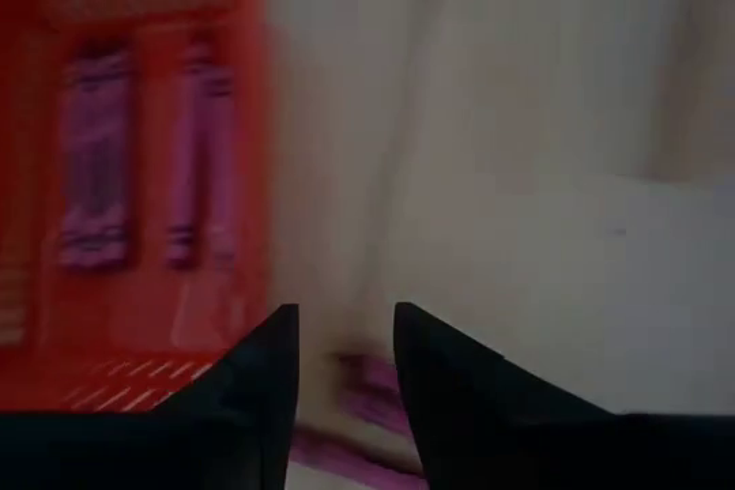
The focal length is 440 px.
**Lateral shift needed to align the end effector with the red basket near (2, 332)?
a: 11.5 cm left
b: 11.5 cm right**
a: 11.5 cm left

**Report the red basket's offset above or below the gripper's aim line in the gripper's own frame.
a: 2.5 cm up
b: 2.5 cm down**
b: 2.5 cm down

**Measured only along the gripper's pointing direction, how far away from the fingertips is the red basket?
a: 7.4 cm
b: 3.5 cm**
b: 3.5 cm

